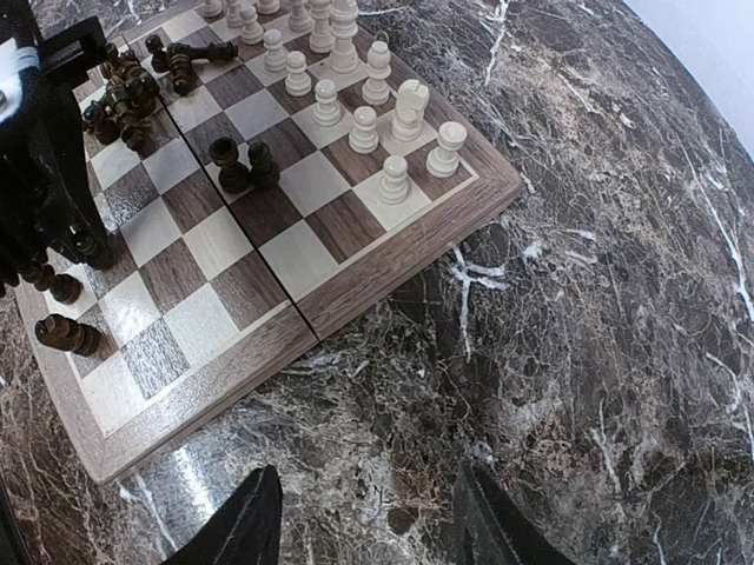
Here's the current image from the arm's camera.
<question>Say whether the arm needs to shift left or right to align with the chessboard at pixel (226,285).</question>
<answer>Going by the photo, left.</answer>
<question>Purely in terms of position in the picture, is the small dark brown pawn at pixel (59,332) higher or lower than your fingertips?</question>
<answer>The small dark brown pawn at pixel (59,332) is higher in the picture.</answer>
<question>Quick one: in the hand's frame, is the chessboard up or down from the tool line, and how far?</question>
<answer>Estimate: 5 millimeters up.</answer>
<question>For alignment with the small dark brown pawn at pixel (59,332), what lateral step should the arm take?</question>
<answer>Best guess: 141 millimeters to the left.</answer>
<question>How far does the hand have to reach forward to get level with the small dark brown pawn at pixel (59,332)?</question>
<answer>Approximately 60 millimeters.</answer>
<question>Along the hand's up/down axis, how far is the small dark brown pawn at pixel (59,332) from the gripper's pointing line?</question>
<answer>About 4 millimeters up.</answer>
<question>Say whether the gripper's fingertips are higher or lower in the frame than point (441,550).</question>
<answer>The gripper's fingertips are higher in the frame.</answer>
